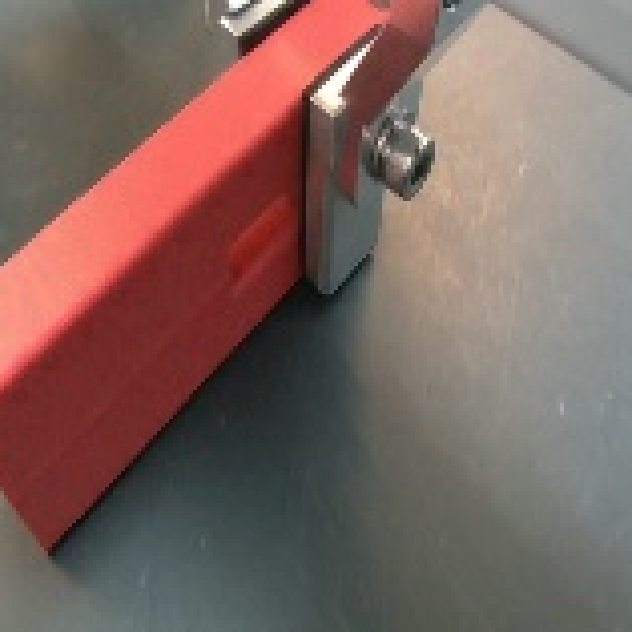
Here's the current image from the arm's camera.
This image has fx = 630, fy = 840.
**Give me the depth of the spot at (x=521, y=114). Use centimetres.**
17.5 cm.

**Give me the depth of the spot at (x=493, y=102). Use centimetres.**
17.7 cm.

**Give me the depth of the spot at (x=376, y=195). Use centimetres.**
14.3 cm.

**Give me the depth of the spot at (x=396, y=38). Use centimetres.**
11.8 cm.

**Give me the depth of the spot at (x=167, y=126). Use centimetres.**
11.6 cm.

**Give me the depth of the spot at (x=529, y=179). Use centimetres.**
16.4 cm.

